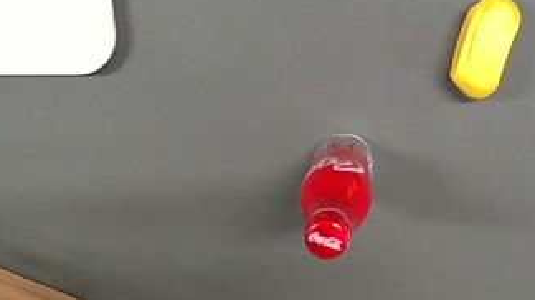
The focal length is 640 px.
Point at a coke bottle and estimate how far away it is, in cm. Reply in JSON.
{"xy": [337, 188], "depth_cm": 43.0}
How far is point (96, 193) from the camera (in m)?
0.573
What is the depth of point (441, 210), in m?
0.571
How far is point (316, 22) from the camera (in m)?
0.526
